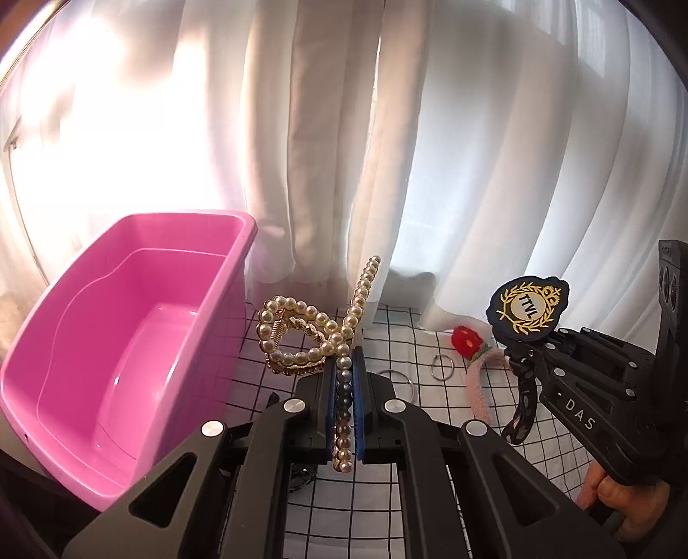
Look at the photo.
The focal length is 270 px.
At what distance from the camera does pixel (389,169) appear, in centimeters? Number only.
27.4
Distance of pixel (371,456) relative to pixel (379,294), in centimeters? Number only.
34.2
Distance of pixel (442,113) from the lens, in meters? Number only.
0.273
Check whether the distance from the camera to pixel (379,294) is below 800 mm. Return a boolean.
True
